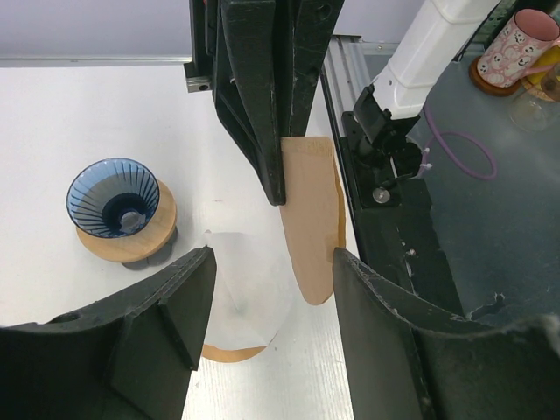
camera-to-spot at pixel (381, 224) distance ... 554 millimetres
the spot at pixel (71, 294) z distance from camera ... 465 millimetres
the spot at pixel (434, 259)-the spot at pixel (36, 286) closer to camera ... The spot at pixel (36, 286)
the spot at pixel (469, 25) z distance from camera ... 348 millimetres
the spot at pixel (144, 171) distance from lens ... 393 millimetres
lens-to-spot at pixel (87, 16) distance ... 622 millimetres
